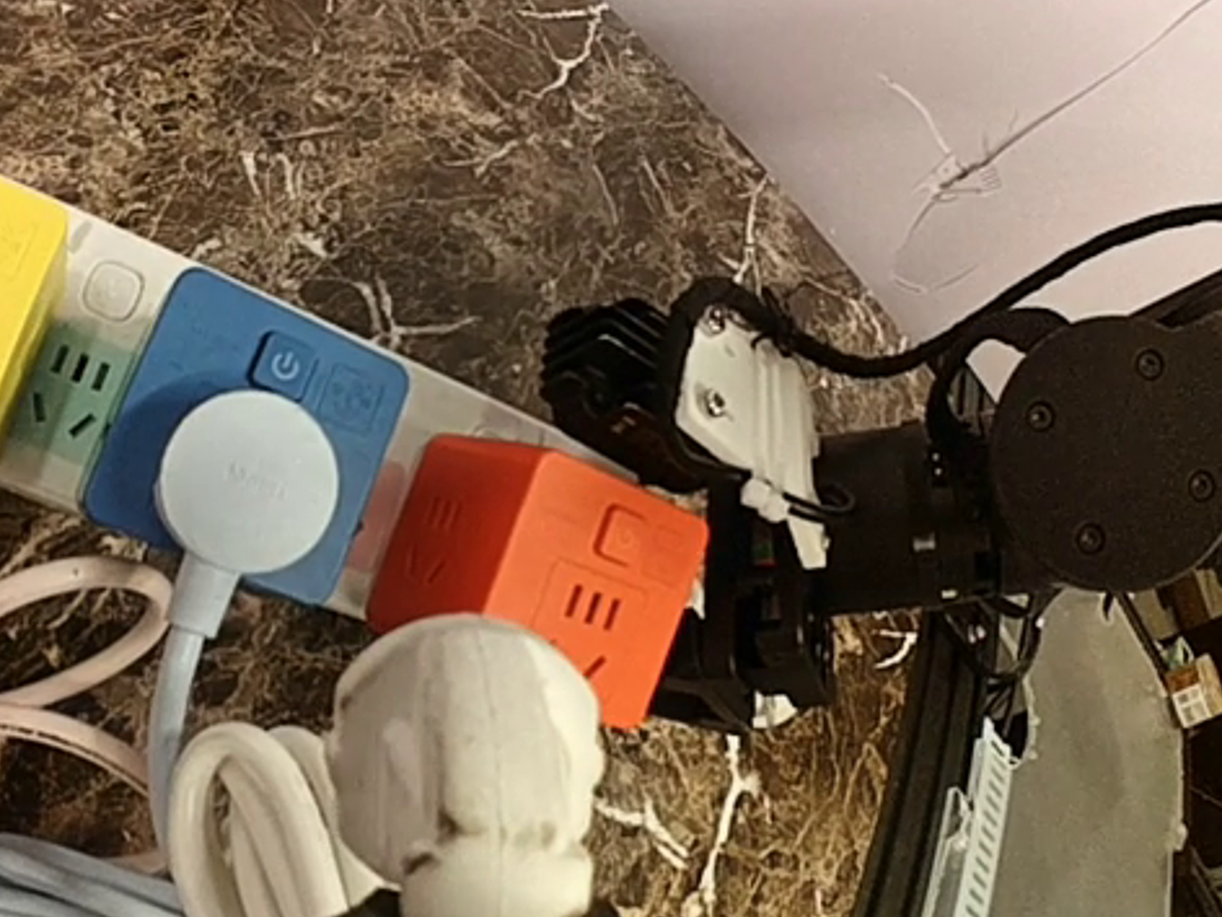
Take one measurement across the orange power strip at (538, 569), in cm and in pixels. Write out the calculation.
Physical size ≈ 7.7 cm
Edge pixels: (402, 513), (677, 627)
Apparent size = √((677 - 402)² + (627 - 513)²) = 298 px
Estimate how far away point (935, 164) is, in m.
0.626
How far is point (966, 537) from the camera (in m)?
0.225
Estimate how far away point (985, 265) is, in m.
0.658
